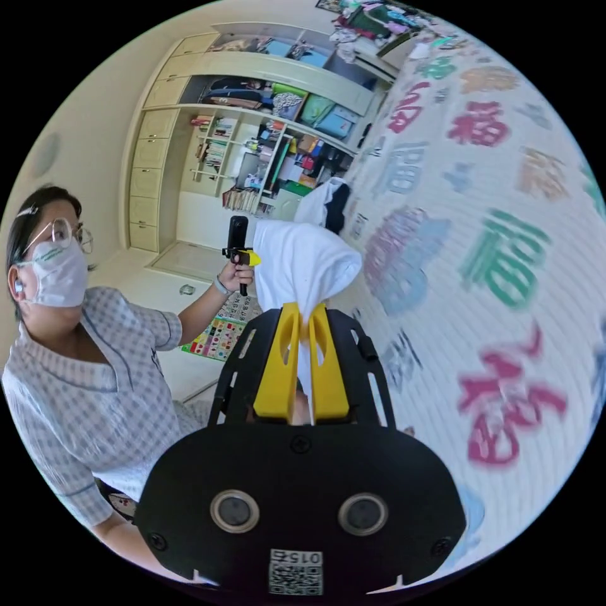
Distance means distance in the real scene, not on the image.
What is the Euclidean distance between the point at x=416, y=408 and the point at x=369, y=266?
About 24.5 cm.
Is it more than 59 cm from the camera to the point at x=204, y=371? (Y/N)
Y.
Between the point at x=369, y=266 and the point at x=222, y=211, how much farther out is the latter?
About 200.1 cm.
